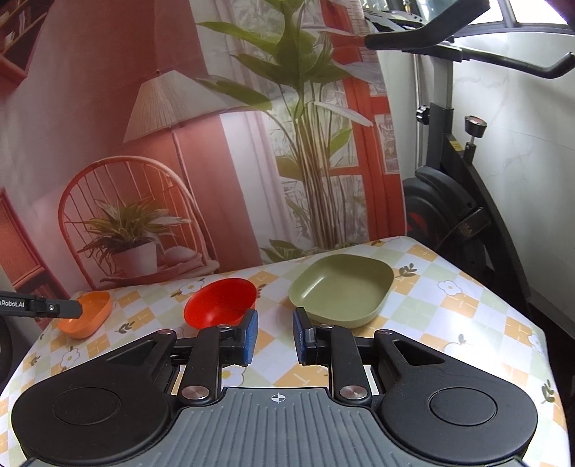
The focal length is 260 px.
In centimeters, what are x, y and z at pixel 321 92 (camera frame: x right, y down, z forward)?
(10.2, -34.9, 51.7)

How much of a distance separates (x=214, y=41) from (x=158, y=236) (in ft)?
1.613

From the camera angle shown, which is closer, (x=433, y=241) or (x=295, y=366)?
(x=295, y=366)

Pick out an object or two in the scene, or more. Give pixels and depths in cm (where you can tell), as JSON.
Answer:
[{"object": "orange oval dish", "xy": [88, 313]}, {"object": "green squarish dish", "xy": [341, 289], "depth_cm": 41.9}, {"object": "red round bowl", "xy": [221, 302], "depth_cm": 43.7}, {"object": "black exercise bike", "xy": [449, 201], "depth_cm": 55.7}]

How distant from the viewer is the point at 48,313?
0.170m

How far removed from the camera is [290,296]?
39.5 centimetres

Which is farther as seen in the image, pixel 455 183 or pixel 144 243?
pixel 144 243

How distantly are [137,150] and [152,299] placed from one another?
0.336 metres

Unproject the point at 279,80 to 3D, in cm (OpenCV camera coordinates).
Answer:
(0.8, -36.8, 49.8)

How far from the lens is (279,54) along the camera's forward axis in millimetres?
467

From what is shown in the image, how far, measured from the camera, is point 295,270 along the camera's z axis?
51.3 cm

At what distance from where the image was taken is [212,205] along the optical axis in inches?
24.50

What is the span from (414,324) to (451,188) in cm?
41.0

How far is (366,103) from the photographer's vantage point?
52.9cm

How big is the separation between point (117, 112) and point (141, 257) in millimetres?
384

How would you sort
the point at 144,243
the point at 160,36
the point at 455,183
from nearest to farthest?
the point at 160,36
the point at 455,183
the point at 144,243

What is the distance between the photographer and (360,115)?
0.542 m

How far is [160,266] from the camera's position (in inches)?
27.03
